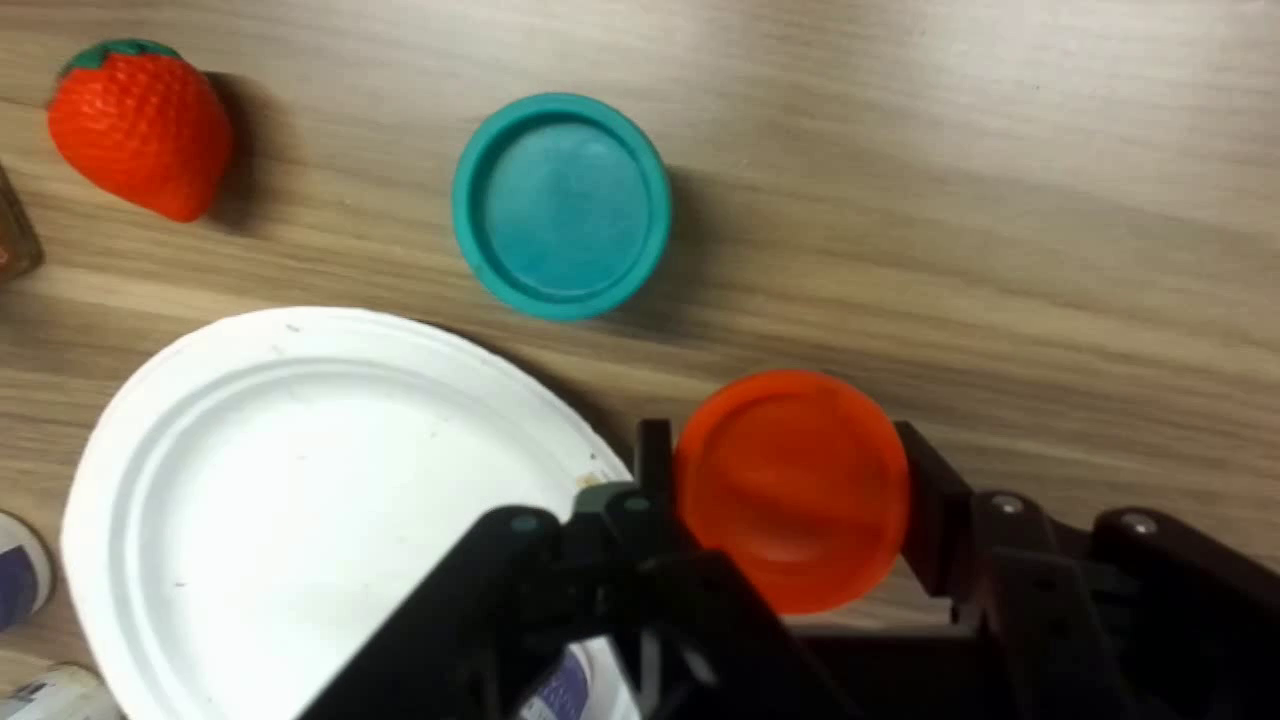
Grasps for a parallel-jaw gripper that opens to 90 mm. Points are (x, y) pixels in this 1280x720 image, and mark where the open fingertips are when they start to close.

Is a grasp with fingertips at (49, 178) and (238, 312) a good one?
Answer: No

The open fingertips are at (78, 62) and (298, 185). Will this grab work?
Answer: Yes

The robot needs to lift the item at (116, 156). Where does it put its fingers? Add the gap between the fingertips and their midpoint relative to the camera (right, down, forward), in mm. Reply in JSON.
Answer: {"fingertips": [[181, 9], [193, 254]], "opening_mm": 71, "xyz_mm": [-137, -68, 221]}

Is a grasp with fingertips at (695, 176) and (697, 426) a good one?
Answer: No

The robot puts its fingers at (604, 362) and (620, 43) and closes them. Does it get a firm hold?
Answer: Yes

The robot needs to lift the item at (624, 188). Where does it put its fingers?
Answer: [[574, 66], [603, 342]]

